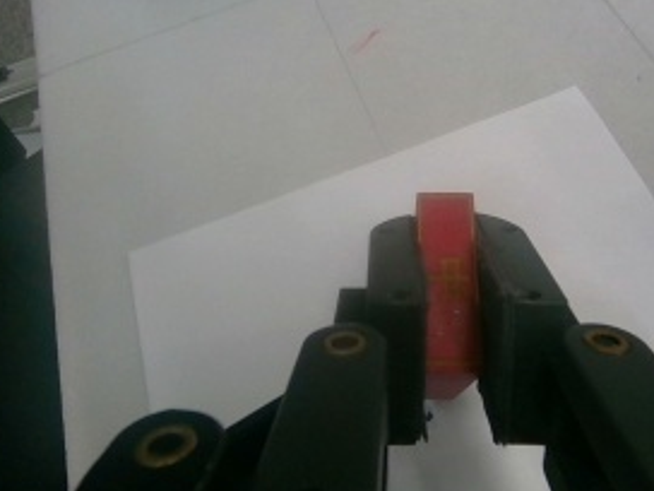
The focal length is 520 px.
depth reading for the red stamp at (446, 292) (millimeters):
91
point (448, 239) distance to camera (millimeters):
96
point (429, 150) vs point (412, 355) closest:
point (412, 355)
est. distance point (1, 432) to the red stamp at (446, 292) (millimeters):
130
